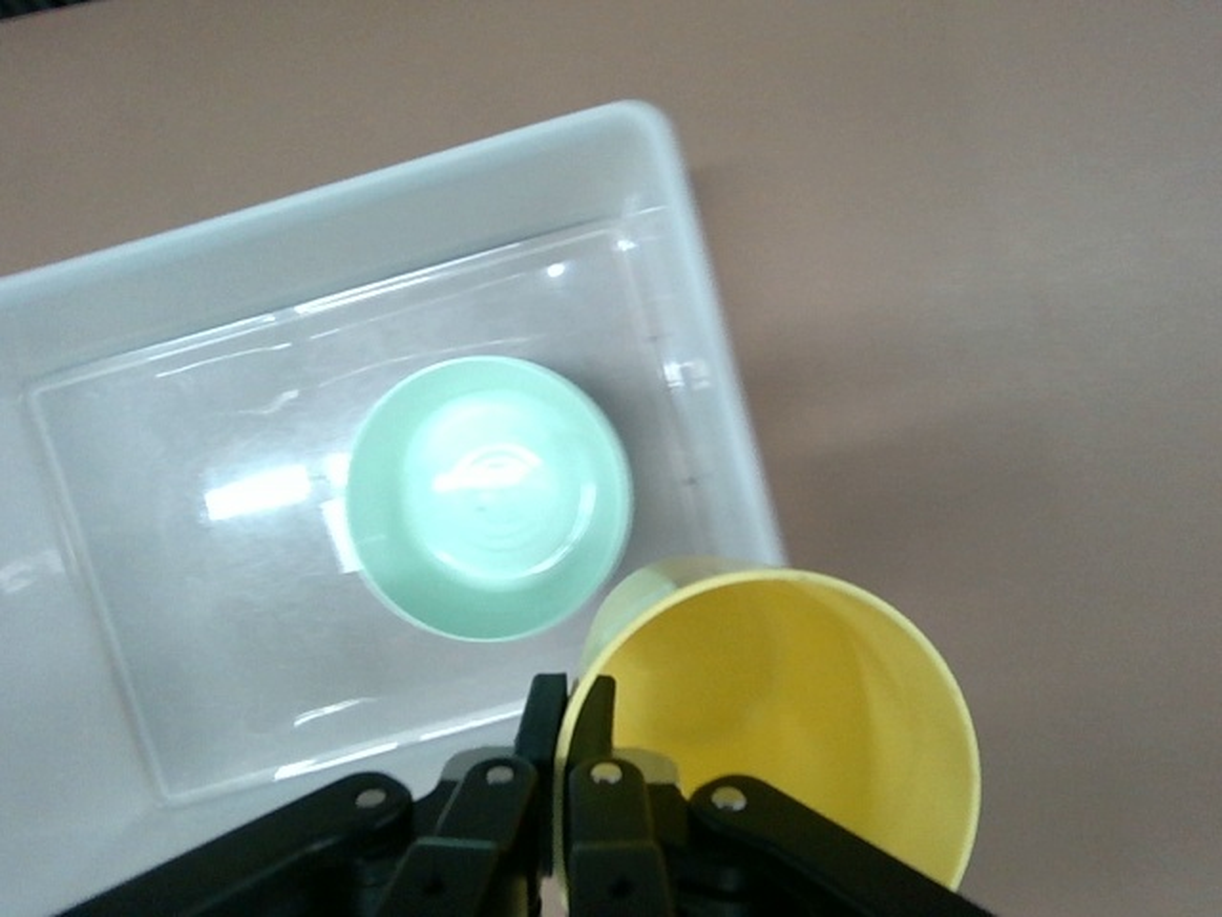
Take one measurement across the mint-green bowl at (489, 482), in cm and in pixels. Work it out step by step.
Physical span ≈ 12.3 cm
Edges: (488, 358), (488, 639)
Apparent span = 639 - 358 = 281 px
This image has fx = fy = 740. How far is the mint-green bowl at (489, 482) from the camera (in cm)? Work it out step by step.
Distance = focal length × physical span / apparent span = 740 × 12.3 / 281 = 32.4 cm
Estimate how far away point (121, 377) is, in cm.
34.6
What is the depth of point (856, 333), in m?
0.351
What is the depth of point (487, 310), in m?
0.347
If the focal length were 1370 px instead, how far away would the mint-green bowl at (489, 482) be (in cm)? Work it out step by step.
Distance = focal length × physical span / apparent span = 1370 × 12.3 / 281 = 60.0 cm
